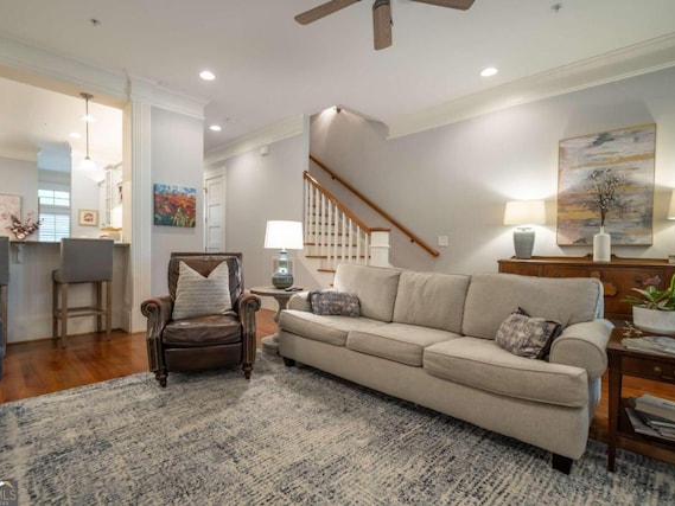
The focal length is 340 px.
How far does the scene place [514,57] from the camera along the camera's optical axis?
337cm

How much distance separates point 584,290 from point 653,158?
6.72ft

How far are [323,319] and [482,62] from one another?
296 cm

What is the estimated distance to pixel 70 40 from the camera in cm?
304

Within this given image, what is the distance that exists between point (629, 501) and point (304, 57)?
3833 millimetres

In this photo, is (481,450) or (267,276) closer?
(481,450)

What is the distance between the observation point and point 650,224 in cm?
318

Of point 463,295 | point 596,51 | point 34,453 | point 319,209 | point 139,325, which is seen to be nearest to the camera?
point 34,453

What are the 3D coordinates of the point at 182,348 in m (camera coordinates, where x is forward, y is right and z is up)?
(2.39, -1.12, -0.69)

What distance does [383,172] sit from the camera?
5.22 meters

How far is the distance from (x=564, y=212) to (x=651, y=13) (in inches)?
66.0

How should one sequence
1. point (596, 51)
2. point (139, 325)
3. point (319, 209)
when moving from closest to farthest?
1. point (596, 51)
2. point (139, 325)
3. point (319, 209)

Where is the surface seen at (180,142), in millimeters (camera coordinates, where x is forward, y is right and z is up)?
(4221, -1986, 1397)

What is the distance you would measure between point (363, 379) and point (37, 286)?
3.60m

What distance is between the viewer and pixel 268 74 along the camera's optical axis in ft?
12.1

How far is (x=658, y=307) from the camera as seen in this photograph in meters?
1.74

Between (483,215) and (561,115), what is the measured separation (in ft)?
4.09

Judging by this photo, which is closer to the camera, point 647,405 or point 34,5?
point 647,405

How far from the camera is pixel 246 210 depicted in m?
5.91

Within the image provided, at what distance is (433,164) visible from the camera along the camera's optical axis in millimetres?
4622

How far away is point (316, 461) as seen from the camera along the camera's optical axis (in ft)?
5.27

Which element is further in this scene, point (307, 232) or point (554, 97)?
point (307, 232)

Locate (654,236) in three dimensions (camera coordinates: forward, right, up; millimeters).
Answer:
(3173, 2811, 148)
